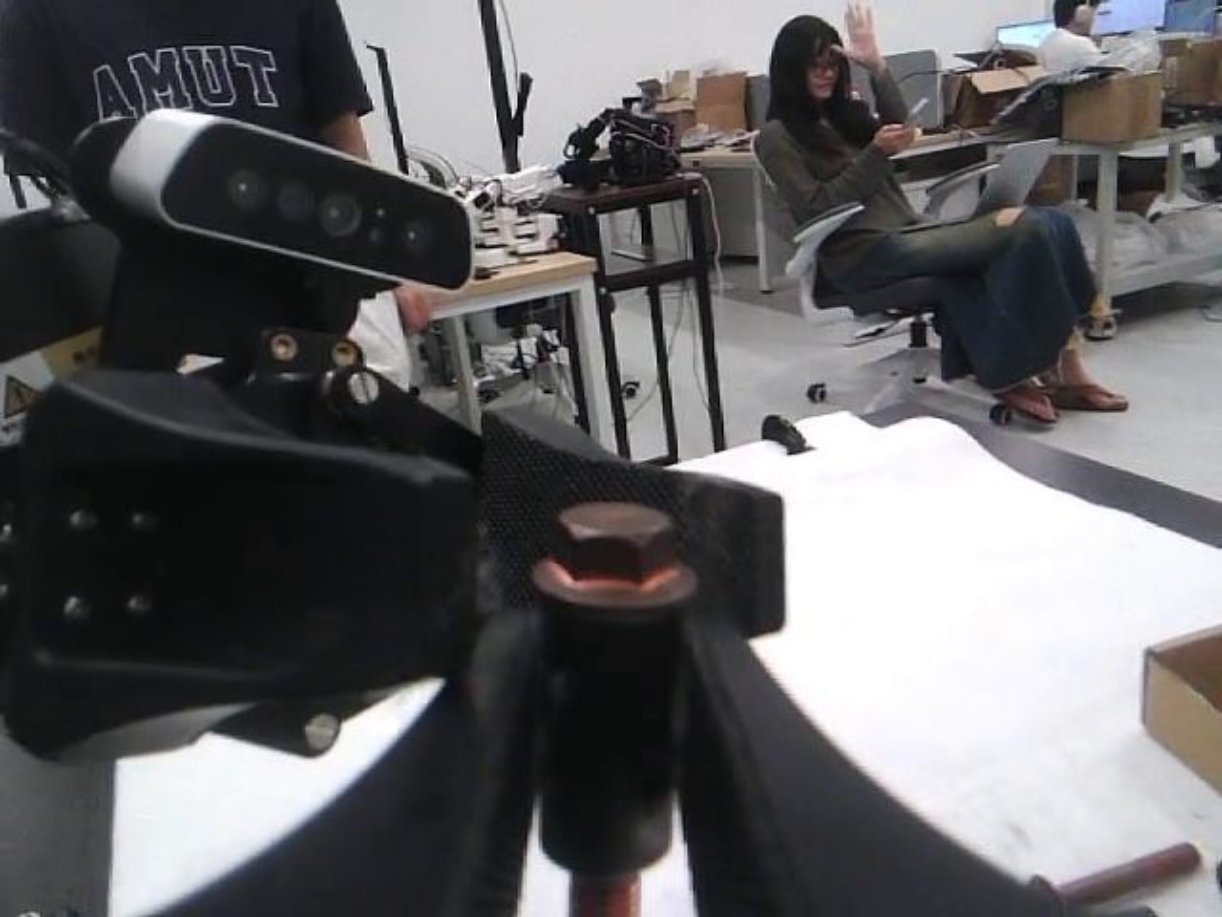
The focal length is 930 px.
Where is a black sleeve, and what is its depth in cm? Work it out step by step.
Position in the image: (337, 94)
Edges: (302, 66), (354, 52)
Size in the image = √((354 − 302)² + (66 − 52)²) = 54 px
Physical size ≈ 8.3 cm
Distance = focal length × physical size / size in the image = 930 × 8.3 / 54 = 142.9 cm
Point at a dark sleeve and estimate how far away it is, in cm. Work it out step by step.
Position in the image: (808, 191)
Edges: (762, 167), (871, 193)
Size in the image = √((871 − 762)² + (193 − 167)²) = 112 px
Physical size ≈ 30.2 cm
Distance = focal length × physical size / size in the image = 930 × 30.2 / 112 = 250.8 cm
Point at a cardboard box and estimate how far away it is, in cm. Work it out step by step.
Position in the image: (1114, 109)
Edges: (1109, 78), (1115, 142)
Size in the image = √((1115 − 1109)² + (142 − 78)²) = 64 px
Physical size ≈ 19.4 cm
Distance = focal length × physical size / size in the image = 930 × 19.4 / 64 = 281.9 cm
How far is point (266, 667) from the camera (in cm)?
12.4
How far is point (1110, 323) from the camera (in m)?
3.180
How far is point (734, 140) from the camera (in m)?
4.284
